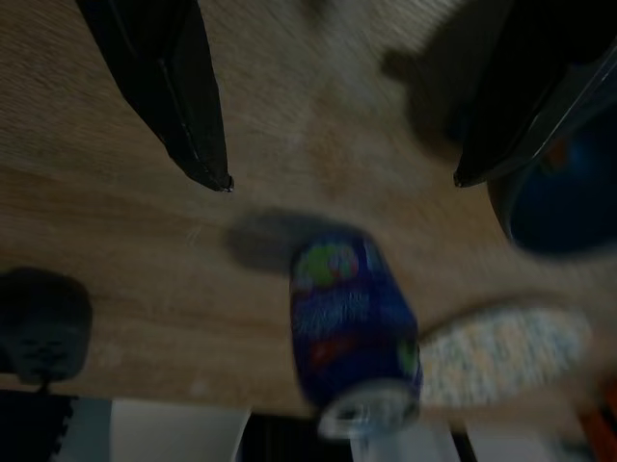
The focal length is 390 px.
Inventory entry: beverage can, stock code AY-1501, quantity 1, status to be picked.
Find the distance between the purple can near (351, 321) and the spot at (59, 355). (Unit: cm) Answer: 22.5 centimetres
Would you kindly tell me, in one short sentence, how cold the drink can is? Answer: I'm sorry, but the photo can't show the can's temperature.
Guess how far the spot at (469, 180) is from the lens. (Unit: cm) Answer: 10.0 centimetres
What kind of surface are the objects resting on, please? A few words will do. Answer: A brown wood-grain surface
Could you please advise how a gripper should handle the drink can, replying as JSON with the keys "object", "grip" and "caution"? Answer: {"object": "drink can", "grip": "close the jaws gently around the sides of the body", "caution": "avoid squeezing hard, as the thin wall may dent, and keep it level in case it is open"}
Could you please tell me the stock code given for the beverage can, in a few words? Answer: Stock code AY-1501
